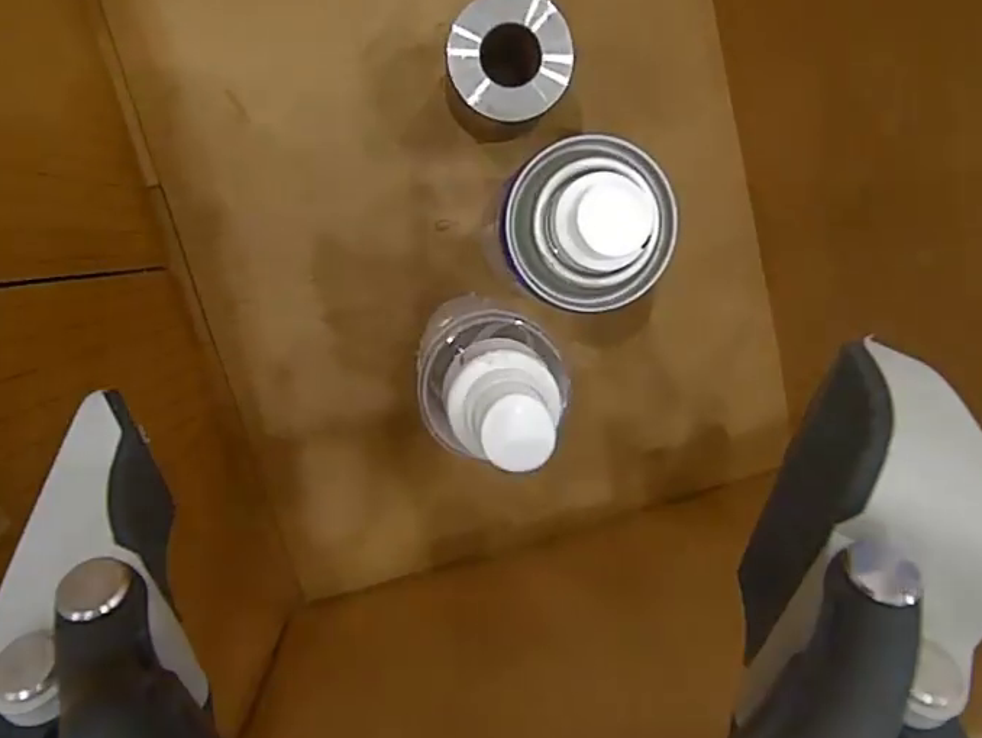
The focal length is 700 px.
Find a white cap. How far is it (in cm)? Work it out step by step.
Location: (604, 216)
Endpoints: (556, 240), (654, 200)
Size in pixels = sqrt((654 - 556)^2 + (240 - 200)^2) = 106 px
Physical size ≈ 2.5 cm
Distance = focal length * physical size / size in pixels = 700 * 2.5 / 106 = 16.5 cm
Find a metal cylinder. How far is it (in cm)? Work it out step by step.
Location: (507, 41)
Endpoints: (445, 56), (574, 56)
Size in pixels = 574 - 445 = 129 px
Physical size ≈ 3.9 cm
Distance = focal length * physical size / size in pixels = 700 * 3.9 / 129 = 21.2 cm
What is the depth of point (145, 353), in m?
0.230
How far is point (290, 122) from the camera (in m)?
0.266
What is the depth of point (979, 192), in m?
0.164
